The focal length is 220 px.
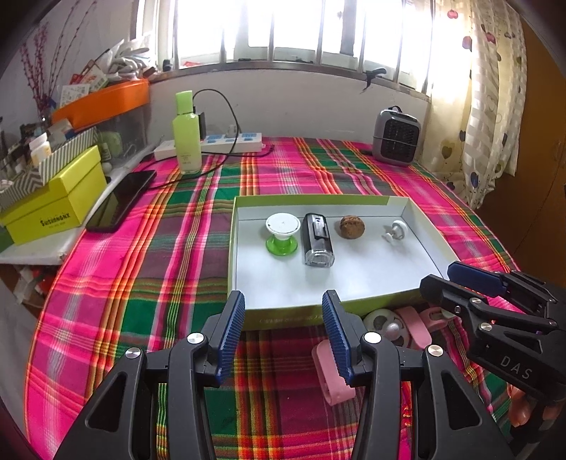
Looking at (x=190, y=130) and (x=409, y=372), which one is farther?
(x=190, y=130)

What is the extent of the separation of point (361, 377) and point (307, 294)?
0.132 metres

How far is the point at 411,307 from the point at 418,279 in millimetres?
60

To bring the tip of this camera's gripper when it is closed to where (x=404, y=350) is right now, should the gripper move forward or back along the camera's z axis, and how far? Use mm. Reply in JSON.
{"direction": "back", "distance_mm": 60}

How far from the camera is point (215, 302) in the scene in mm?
184

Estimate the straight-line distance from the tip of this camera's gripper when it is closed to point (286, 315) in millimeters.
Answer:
27

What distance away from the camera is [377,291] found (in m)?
0.199

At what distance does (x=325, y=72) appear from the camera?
1.626ft

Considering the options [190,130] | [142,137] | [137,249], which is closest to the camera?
[137,249]

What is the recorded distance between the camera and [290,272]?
8.36 inches

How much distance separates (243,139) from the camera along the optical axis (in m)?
0.445

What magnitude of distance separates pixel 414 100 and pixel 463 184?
1.149 ft

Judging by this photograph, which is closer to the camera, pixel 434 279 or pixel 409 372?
pixel 409 372

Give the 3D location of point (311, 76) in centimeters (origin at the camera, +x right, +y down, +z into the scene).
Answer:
(8.2, -48.0, 50.2)

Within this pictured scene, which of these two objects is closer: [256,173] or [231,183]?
[231,183]

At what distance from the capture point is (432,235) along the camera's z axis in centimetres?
23.1

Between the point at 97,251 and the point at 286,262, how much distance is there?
0.249 m

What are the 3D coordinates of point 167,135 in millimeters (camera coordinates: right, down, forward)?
(-360, -327, 551)

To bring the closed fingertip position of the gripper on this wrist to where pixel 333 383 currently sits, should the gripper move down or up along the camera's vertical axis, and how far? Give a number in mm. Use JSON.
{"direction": "down", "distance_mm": 59}

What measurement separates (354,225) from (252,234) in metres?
0.117

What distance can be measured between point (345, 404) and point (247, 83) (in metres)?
0.700

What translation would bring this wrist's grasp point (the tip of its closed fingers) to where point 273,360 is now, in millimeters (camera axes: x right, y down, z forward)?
(-7, 57, 20)

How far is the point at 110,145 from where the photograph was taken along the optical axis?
37.7 centimetres

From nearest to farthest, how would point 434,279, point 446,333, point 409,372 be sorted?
point 409,372, point 434,279, point 446,333

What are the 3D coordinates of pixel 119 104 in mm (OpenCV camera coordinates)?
(-377, -314, 320)

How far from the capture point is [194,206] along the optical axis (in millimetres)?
289

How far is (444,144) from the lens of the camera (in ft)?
1.832
